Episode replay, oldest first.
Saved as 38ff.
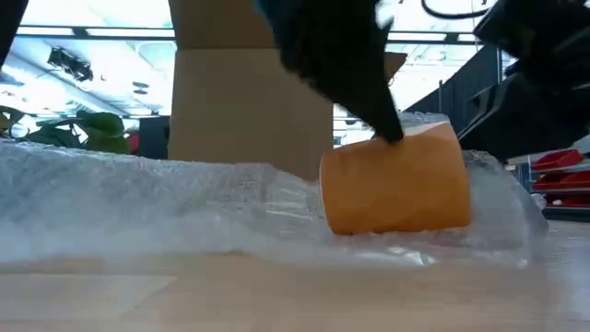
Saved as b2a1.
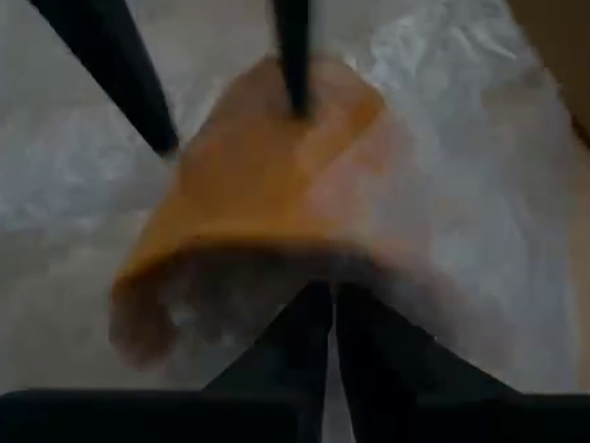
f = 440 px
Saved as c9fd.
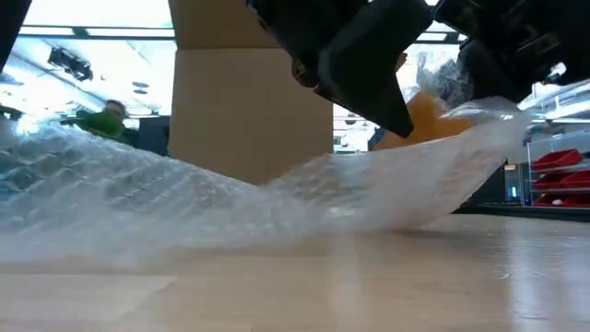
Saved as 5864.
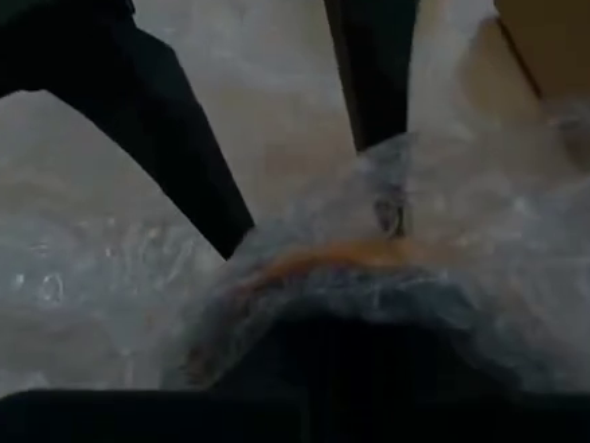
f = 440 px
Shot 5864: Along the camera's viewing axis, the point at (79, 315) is 202 mm out.
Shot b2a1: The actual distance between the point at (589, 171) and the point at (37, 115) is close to 325 mm.
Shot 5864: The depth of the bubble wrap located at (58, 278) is 211 mm.
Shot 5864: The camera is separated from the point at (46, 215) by 228 mm.
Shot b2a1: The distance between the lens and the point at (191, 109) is 247 mm.
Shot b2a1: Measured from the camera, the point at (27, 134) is 216 mm away.
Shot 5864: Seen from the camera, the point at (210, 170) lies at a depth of 109 mm.
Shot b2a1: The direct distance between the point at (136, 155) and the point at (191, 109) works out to 46 mm.
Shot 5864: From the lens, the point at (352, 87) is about 101 mm away.
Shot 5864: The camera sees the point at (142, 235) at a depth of 228 mm.
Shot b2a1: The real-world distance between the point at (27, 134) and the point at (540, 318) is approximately 259 mm.
